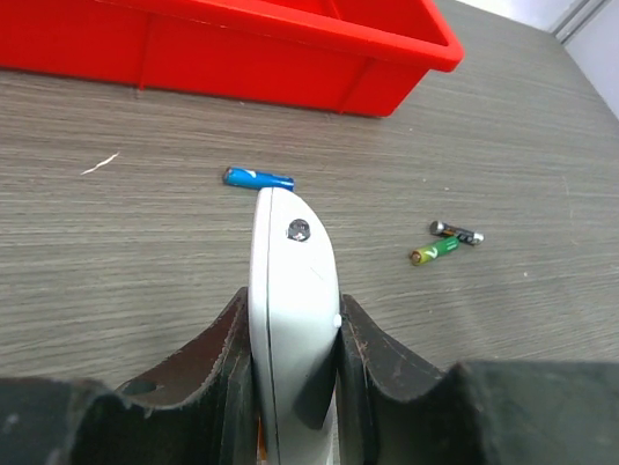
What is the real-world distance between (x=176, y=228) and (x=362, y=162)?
15.6cm

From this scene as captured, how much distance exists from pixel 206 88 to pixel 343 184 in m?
0.110

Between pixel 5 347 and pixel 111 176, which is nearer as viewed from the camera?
pixel 5 347

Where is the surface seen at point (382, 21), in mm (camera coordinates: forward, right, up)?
(388, 62, 178)

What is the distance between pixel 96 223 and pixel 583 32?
0.797 meters

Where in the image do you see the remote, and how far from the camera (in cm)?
(294,242), 9.9 cm

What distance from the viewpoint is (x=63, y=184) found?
0.750 feet

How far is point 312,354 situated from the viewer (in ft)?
0.328

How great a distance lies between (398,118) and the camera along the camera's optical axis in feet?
1.299

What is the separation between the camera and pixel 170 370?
0.084 metres

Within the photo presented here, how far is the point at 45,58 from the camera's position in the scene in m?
0.247

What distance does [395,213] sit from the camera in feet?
1.066

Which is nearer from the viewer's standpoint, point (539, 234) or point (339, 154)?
point (339, 154)

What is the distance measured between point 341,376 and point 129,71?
0.766 feet

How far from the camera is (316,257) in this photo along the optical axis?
0.326ft

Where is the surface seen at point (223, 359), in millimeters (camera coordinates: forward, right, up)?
(90, -17, -25)

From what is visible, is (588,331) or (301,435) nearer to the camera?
(301,435)

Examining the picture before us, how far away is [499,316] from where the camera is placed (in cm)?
31.2
